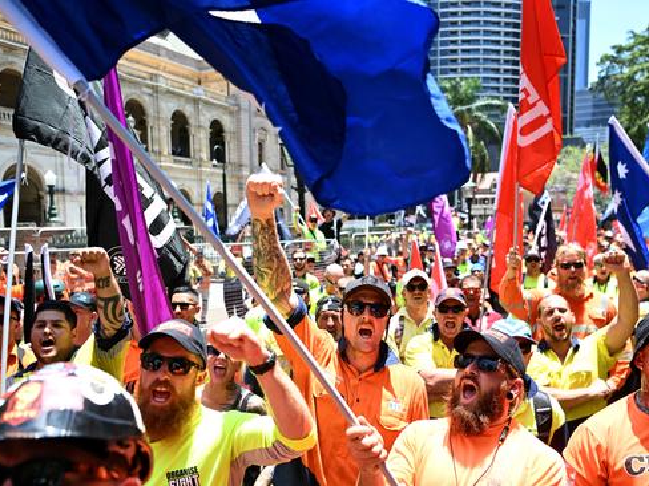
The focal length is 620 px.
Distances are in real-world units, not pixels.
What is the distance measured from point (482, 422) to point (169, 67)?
4550 centimetres

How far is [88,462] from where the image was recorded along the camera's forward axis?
1445 mm

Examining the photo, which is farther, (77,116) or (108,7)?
(77,116)

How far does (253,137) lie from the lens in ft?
159

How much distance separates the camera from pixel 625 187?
7.17 metres

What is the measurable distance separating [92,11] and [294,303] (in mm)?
1640

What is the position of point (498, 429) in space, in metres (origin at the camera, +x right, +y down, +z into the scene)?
(0.74, 0.79, 2.61)

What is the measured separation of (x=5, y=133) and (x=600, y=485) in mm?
31955

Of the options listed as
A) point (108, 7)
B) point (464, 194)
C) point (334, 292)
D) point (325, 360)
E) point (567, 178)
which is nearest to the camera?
point (108, 7)

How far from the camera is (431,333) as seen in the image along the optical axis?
180 inches

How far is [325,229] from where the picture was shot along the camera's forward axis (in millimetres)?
20170

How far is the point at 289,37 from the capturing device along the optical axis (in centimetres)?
257

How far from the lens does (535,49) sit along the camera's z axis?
496 centimetres

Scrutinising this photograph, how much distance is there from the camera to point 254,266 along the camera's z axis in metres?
3.18

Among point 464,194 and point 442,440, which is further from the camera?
point 464,194

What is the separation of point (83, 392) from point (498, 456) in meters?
1.73

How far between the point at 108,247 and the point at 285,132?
2.09 meters

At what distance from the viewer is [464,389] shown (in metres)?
2.73

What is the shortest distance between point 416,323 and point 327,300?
31.6 inches

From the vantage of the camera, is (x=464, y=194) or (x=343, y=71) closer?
(x=343, y=71)

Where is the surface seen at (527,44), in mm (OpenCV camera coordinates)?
(1656, -1623, 5010)

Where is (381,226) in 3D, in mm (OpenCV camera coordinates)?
(2748, -807, 30041)

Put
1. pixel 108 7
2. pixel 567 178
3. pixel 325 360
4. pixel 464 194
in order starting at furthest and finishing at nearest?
1. pixel 567 178
2. pixel 464 194
3. pixel 325 360
4. pixel 108 7
